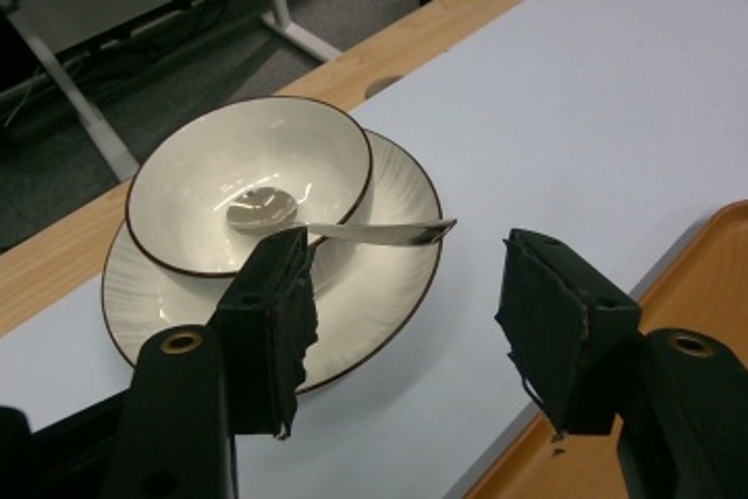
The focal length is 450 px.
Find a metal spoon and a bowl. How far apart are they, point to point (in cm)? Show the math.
Metal spoon: pixel (262, 211), depth ≈ 24.5 cm
Bowl: pixel (283, 142), depth ≈ 24.5 cm
Difference in the image plane ≈ 3.9 cm
Depth difference = 24.5 − 24.5 = 0.0 cm
Total distance = √(difference in the image plane² + depth difference²) = √(3.9² + 0.0²) = 3.9 cm
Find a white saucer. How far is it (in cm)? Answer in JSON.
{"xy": [156, 298], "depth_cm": 24.1}
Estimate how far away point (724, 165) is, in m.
0.268
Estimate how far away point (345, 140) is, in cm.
22.6
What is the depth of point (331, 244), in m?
0.184
